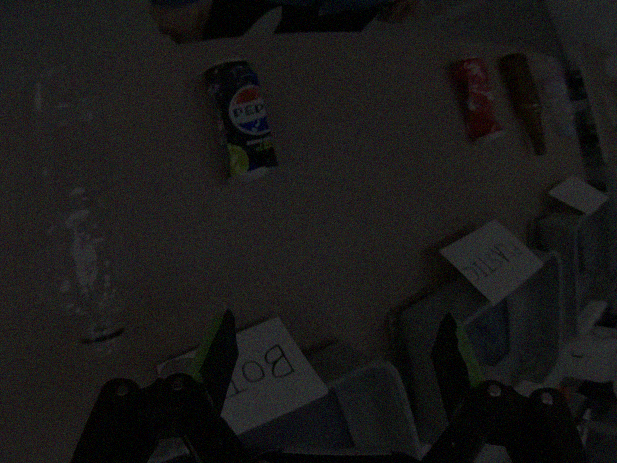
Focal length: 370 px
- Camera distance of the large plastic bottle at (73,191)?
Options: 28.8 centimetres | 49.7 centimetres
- 28.8 centimetres
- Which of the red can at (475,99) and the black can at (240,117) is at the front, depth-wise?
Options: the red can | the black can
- the black can
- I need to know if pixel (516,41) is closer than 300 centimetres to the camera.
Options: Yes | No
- Yes
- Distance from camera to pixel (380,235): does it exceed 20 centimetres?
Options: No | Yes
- Yes
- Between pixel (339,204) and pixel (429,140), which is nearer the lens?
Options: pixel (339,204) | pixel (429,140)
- pixel (339,204)
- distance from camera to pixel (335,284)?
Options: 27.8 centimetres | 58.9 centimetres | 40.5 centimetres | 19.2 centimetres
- 40.5 centimetres
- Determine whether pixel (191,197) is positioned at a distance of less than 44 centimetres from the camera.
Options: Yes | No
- Yes
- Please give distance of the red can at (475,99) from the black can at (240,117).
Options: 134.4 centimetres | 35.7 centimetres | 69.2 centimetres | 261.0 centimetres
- 35.7 centimetres
